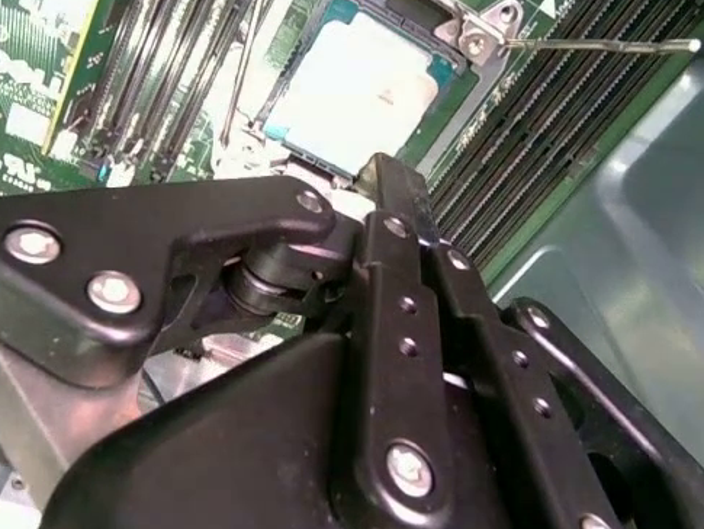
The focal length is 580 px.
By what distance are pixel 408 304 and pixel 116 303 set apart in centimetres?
4.6

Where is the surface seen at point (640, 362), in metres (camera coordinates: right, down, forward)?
(0.081, 0.027, 0.164)

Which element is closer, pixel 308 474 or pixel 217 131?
pixel 308 474

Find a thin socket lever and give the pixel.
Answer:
(594, 47)

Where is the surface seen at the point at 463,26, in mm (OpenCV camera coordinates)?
(35, -74, 176)

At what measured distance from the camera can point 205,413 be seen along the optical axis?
6.6 cm

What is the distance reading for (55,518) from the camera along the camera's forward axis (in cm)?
5.3

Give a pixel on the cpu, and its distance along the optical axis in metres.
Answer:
(354,89), 0.184 metres

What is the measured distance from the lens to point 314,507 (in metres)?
0.062

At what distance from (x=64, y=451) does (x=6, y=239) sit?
0.086ft

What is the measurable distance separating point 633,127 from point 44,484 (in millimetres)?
206

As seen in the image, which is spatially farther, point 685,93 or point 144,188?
point 685,93

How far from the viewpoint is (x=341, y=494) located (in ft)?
0.205

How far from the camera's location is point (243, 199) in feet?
0.340

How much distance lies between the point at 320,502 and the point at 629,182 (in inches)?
6.97

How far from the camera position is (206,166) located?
0.209 metres

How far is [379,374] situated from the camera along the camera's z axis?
0.075 metres

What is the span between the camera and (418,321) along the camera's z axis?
0.091 meters

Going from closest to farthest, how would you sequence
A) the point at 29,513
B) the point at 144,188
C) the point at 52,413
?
the point at 52,413 → the point at 144,188 → the point at 29,513
